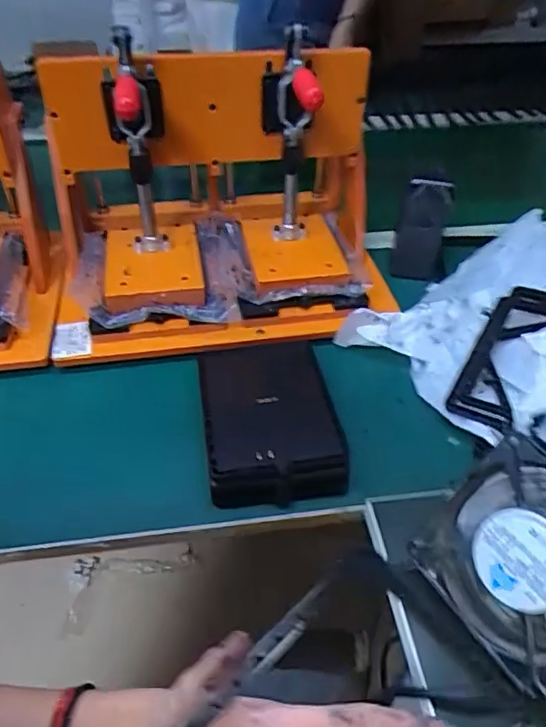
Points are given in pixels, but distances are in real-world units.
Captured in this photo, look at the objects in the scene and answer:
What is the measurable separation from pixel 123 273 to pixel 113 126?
0.15 metres

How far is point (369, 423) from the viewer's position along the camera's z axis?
560mm

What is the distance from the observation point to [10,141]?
604 mm

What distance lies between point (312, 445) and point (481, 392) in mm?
202

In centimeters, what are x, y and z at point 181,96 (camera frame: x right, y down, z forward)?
(-9.2, -26.9, 56.6)

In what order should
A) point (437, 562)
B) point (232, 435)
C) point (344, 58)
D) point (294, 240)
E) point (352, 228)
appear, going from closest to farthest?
point (437, 562) < point (232, 435) < point (344, 58) < point (294, 240) < point (352, 228)

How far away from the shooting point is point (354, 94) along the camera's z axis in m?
0.57

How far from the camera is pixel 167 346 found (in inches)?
23.32

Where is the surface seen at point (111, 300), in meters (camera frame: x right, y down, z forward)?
(-0.167, -0.065, 0.582)

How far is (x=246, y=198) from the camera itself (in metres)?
0.75

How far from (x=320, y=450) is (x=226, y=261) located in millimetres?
272

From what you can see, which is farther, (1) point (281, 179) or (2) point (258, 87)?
(1) point (281, 179)

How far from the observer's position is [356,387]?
0.58 metres

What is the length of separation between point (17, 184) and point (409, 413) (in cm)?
48.8

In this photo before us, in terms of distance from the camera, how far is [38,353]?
1.918ft

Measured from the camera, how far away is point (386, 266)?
79.8 cm

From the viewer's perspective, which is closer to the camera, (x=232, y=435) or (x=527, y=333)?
(x=232, y=435)

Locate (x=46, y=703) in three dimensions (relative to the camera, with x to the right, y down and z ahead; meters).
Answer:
(-0.137, 0.206, 0.341)

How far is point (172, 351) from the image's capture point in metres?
0.59

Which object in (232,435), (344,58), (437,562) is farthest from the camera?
(344,58)

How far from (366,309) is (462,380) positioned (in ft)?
0.41

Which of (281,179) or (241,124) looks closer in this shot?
(241,124)

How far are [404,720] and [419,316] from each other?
40.5cm
